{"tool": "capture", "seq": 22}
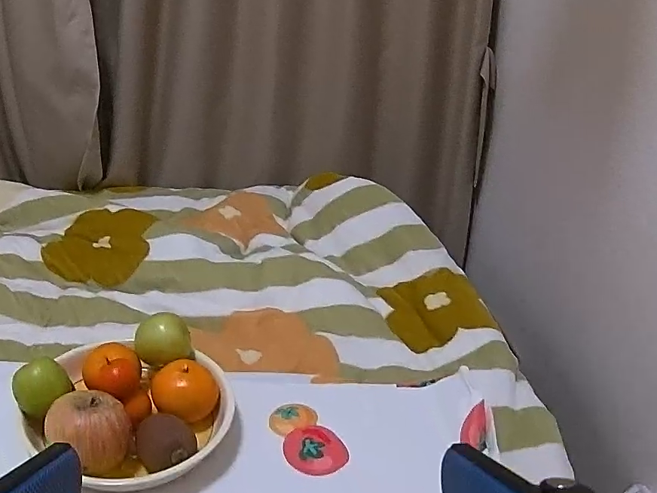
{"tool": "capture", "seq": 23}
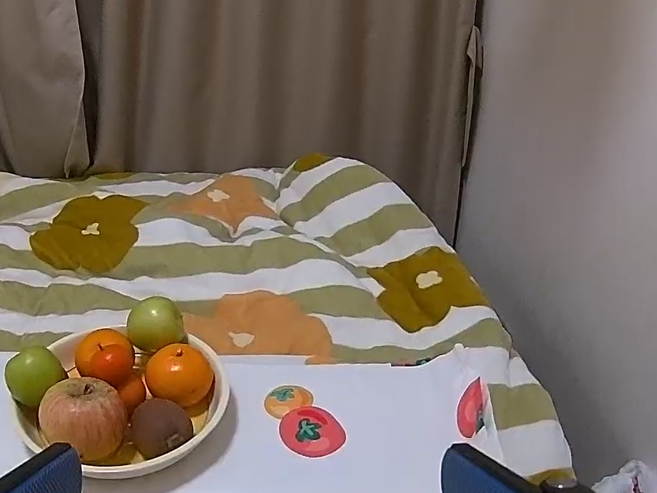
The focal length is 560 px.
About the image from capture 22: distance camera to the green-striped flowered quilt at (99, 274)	109.8 cm
